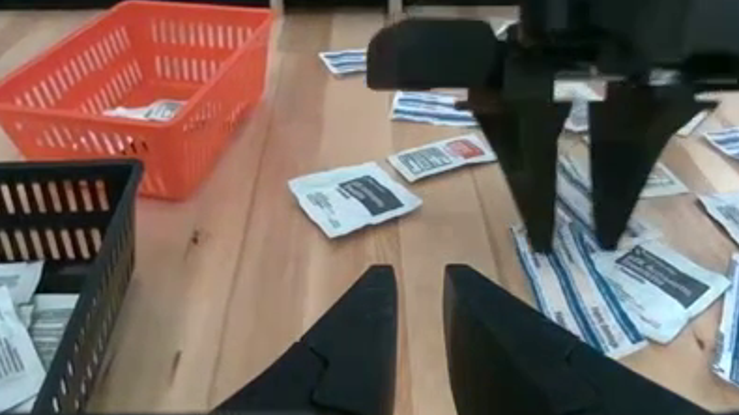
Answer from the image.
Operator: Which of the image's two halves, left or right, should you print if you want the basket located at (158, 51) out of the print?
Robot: Right.
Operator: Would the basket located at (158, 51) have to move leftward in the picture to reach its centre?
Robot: No.
